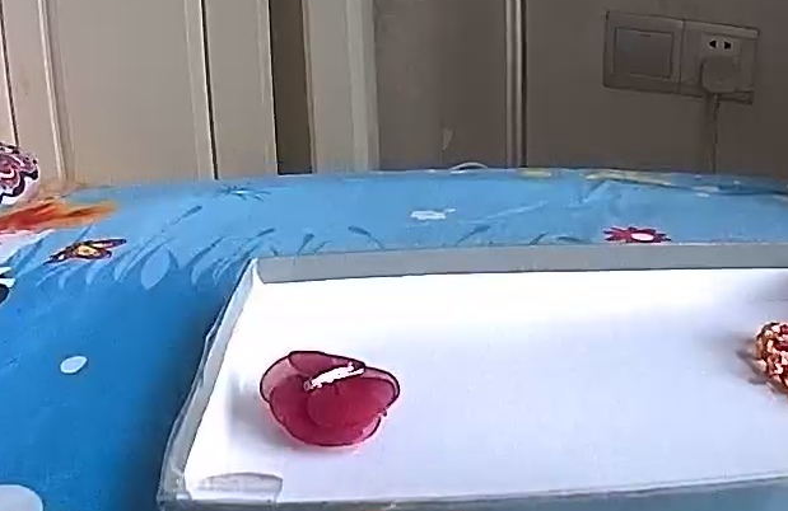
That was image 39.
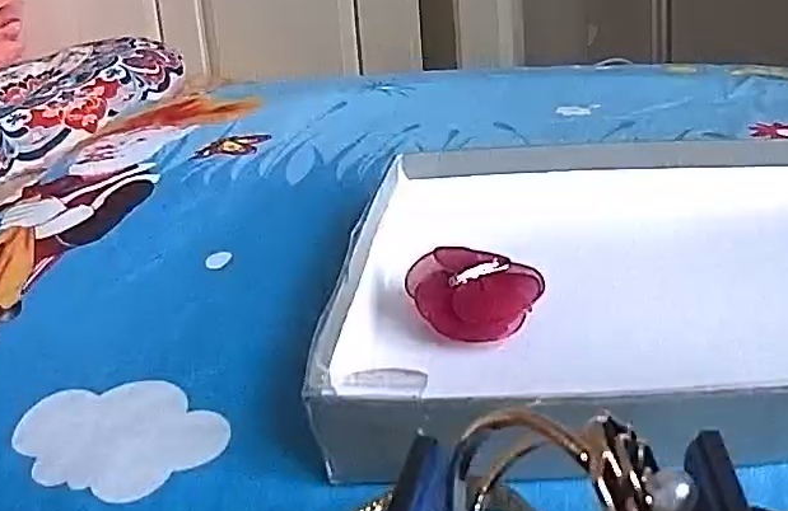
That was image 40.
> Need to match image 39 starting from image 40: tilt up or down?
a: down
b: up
b
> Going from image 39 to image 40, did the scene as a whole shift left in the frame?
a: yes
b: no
b
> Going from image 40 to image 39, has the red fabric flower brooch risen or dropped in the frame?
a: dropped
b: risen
a
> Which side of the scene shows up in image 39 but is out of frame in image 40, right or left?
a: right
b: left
a
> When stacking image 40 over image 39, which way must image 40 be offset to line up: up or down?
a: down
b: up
a
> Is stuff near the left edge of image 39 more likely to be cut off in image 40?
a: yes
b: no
b
